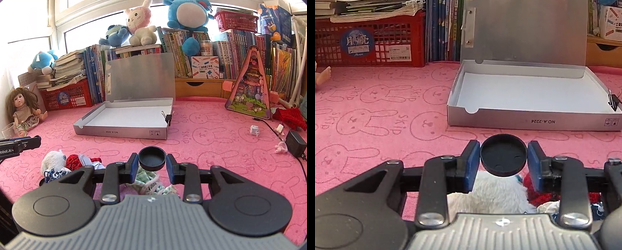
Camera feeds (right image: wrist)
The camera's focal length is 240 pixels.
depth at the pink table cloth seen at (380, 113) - 413 mm
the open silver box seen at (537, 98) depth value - 458 mm
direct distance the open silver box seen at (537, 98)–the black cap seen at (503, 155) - 320 mm
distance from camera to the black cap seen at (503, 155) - 166 mm
